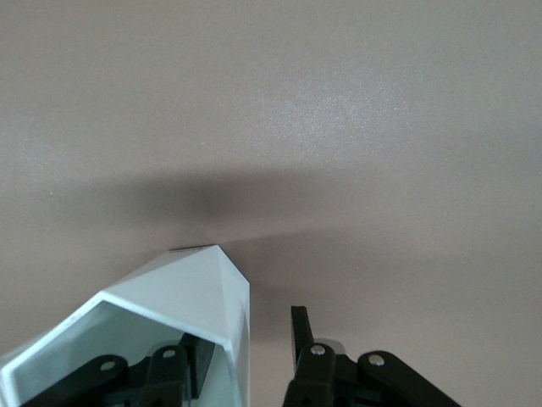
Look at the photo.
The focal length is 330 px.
camera range to point (378, 13): 18.1 centimeters
distance from point (35, 152) to point (225, 295): 14.9 centimeters
point (35, 152)-point (225, 295) closer to camera: point (225, 295)
closest to lens, point (472, 241) or point (190, 344): point (190, 344)
point (493, 253) camera depth: 20.1 centimeters
